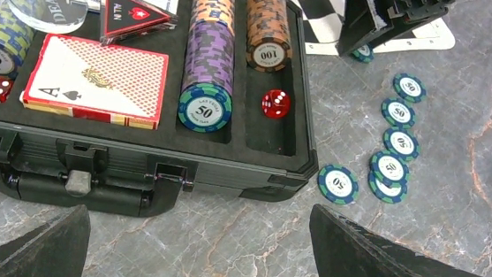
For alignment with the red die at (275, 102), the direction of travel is right.
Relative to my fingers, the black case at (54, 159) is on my left.
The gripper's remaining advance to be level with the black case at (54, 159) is 10 centimetres.
